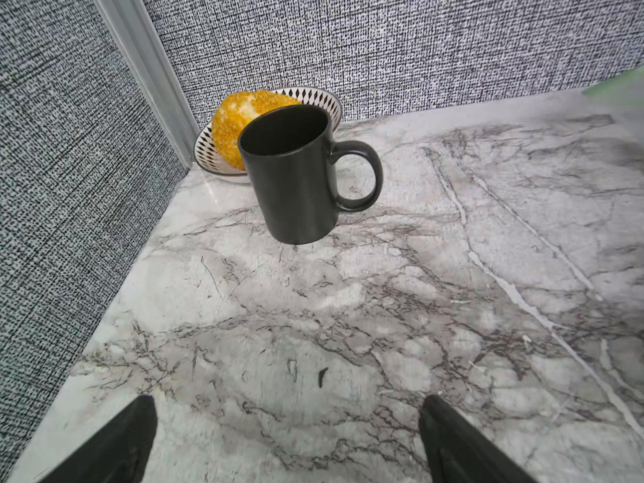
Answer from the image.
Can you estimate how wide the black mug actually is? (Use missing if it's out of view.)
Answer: 10.2 cm
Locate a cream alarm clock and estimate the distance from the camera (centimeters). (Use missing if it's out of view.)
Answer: missing
